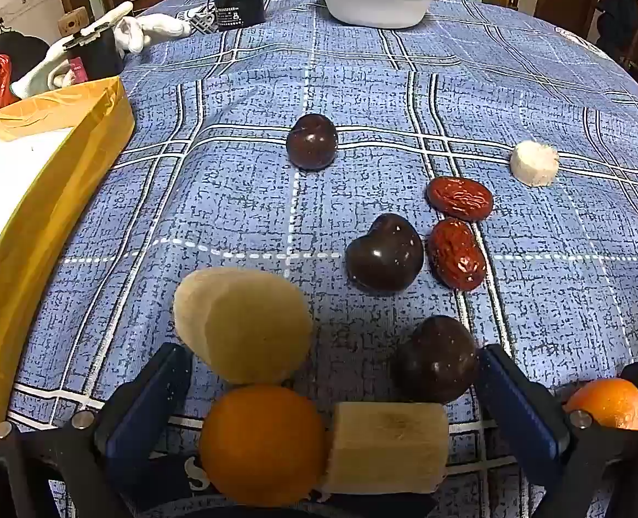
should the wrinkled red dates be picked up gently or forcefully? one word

gently

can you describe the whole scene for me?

a table covered with a blue patterned cloth has various fruits and pale pieces spread across it, including dark shiny round ones, wrinkled red ones and orange ones. a yellow-sided object sits at the left edge, and some black and white items are near the far end. the open jaws of a gripper reach in from the bottom.

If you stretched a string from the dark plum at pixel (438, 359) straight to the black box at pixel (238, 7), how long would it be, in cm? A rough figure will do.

38

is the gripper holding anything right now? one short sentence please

it doesn't look like it's gripping anything, as its jaws are open with a few items lying between them.

